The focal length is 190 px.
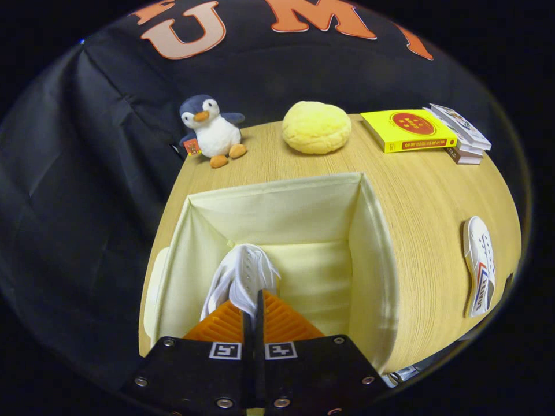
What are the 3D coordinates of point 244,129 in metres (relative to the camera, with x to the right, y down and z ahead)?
(-0.100, -0.300, 0.574)

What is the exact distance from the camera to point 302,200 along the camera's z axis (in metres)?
0.20

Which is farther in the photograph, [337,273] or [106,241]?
[106,241]

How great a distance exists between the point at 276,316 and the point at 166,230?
0.40 m

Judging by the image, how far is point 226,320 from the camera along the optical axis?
0.09m

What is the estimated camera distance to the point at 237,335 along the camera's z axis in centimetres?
7.8

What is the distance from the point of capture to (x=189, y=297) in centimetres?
16.6

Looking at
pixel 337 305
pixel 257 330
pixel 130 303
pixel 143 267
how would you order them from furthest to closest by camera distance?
1. pixel 143 267
2. pixel 130 303
3. pixel 337 305
4. pixel 257 330

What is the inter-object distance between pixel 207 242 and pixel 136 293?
2.583 feet

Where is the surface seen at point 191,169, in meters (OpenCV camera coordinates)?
(-0.258, -0.139, 0.521)

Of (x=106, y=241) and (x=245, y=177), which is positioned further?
(x=106, y=241)

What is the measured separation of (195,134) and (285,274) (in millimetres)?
429

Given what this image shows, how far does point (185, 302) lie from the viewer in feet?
0.51

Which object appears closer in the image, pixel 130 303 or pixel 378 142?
pixel 378 142

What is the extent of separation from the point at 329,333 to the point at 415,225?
0.835ft

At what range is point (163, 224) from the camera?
415mm

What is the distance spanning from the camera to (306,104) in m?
0.38

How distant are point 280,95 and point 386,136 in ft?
1.28

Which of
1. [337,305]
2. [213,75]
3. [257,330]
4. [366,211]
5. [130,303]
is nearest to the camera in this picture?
[257,330]

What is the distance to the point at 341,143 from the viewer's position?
390 mm

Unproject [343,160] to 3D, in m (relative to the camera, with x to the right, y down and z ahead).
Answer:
(0.152, -0.123, 0.404)

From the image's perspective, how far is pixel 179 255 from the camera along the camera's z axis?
0.17 metres

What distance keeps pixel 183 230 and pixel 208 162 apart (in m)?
0.39
